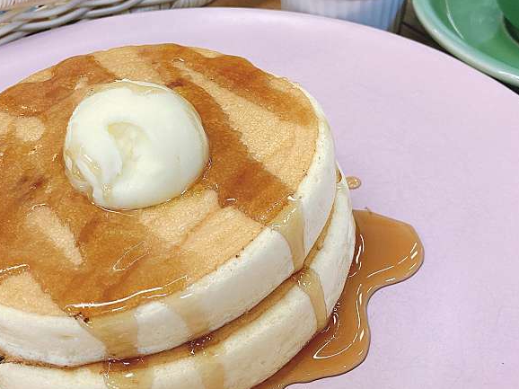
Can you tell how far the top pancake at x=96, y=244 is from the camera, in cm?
34.0 cm
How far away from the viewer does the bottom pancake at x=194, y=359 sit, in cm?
33.7 cm
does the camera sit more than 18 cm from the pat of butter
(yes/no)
yes
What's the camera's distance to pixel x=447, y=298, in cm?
35.9 cm
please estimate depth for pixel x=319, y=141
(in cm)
36.7 cm
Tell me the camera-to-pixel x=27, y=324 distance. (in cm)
32.9 cm
